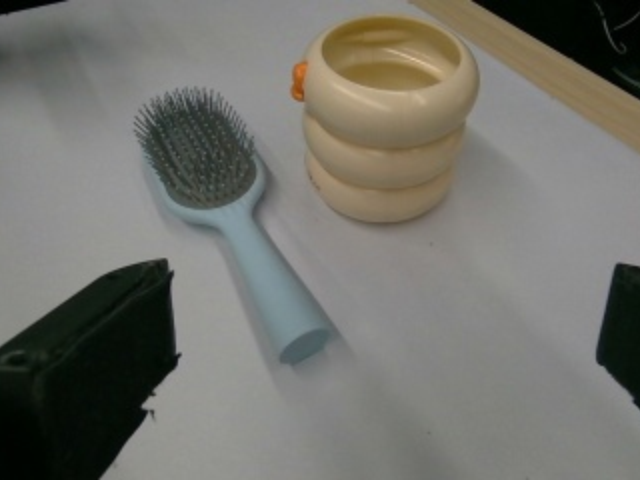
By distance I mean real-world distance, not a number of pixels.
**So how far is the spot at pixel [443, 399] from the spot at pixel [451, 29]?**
Close to 39.5 centimetres.

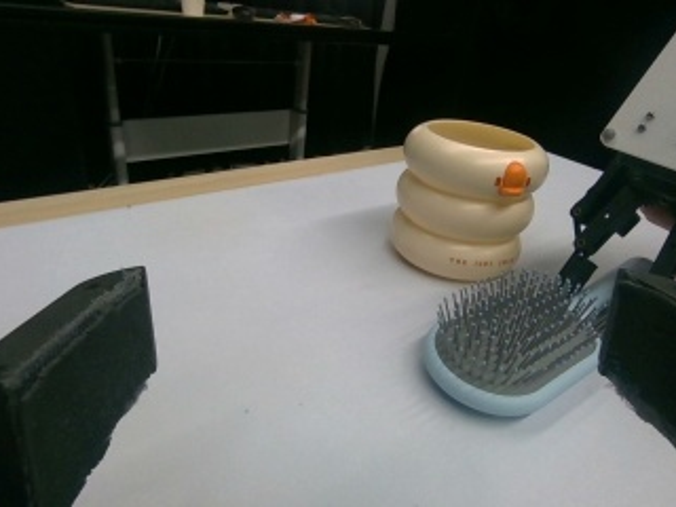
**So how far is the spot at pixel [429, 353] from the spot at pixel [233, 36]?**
Close to 106.6 centimetres.

